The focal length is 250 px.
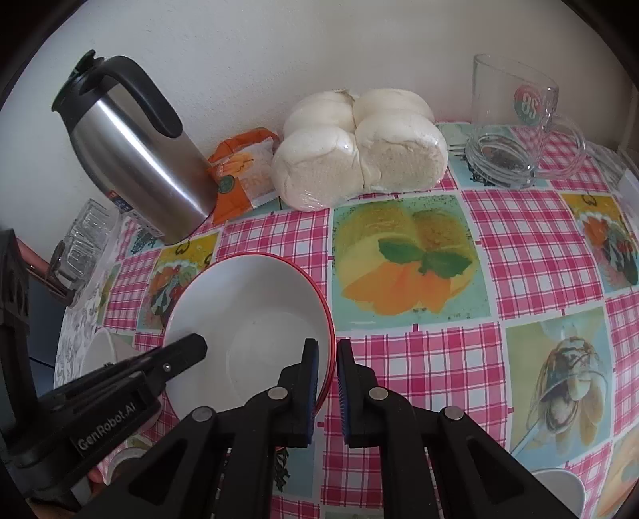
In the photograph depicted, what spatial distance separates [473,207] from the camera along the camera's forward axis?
17.6 centimetres

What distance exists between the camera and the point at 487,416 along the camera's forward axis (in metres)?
0.11

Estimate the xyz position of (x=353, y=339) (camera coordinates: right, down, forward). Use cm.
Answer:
(2.0, 3.9, 16.2)

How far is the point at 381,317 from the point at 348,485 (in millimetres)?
119

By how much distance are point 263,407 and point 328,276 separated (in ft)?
0.42

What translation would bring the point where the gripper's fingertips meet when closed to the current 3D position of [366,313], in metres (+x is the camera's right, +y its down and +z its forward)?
(0.028, -0.014, 0.037)

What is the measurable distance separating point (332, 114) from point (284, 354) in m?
0.20

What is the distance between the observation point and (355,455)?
0.419ft

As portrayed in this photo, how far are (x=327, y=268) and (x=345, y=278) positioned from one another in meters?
0.02

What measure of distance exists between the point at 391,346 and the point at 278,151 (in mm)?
168

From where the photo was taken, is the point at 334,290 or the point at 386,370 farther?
the point at 334,290

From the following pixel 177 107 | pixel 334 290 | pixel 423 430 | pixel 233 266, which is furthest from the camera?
pixel 177 107

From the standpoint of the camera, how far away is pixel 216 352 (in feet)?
0.52

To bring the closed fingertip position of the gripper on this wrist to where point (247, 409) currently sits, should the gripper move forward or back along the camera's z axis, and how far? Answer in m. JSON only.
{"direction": "back", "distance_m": 0.063}

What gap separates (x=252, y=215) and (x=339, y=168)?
0.381 feet

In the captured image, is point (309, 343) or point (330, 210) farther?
point (330, 210)

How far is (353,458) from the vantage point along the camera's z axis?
0.416 ft

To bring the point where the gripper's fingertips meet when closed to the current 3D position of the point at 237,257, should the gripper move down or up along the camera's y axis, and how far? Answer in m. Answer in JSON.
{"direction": "up", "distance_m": 0.051}

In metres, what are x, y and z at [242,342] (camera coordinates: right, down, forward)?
(-0.061, 0.045, 0.171)

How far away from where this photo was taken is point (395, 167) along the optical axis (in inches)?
6.70

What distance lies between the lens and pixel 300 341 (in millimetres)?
158

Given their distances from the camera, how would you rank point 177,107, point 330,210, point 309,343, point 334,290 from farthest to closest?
point 177,107 > point 330,210 > point 334,290 > point 309,343

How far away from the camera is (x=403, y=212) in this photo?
0.629 feet

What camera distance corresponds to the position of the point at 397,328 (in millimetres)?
156

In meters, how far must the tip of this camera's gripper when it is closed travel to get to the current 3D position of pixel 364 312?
0.05

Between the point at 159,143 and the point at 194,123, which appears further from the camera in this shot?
the point at 194,123

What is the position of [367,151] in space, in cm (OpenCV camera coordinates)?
(3.2, -9.6, 16.0)
